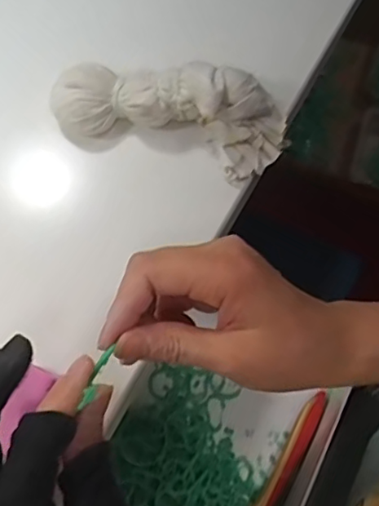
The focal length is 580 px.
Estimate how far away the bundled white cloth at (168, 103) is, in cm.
39.2
